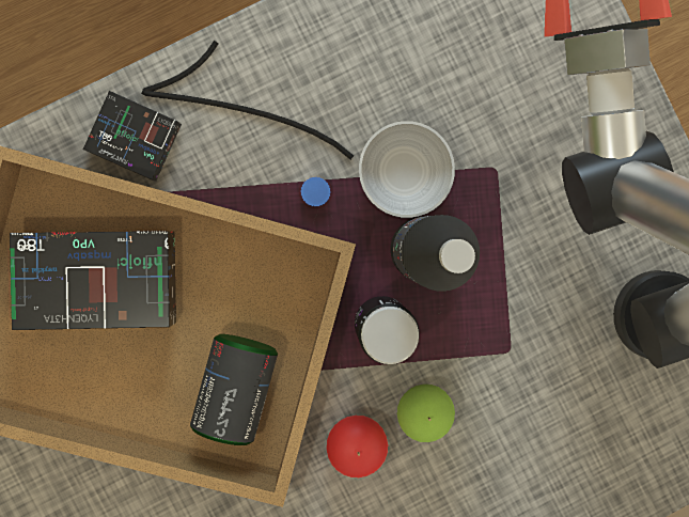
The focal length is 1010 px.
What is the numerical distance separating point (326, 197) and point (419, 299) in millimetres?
163

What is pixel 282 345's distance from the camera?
1183mm

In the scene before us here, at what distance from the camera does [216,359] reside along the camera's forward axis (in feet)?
3.669

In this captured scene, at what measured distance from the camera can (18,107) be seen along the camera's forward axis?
6.819 feet

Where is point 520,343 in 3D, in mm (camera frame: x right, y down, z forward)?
(210, 101, 1195)

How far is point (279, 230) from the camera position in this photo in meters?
1.107

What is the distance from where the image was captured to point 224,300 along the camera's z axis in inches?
46.44

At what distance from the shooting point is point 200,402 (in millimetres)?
1126

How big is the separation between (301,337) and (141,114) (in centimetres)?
31.1

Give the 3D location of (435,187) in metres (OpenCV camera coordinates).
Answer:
(0.105, -0.083, 1.170)

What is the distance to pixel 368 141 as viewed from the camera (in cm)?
113.9

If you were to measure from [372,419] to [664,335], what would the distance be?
341 mm

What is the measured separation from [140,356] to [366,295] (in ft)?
0.888

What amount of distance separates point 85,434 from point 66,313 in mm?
142

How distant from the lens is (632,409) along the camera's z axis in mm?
1201

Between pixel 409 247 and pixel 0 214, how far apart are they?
0.472 m

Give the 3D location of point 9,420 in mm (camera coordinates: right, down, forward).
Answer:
(-367, 177, 1126)

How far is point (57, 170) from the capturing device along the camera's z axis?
1.099m
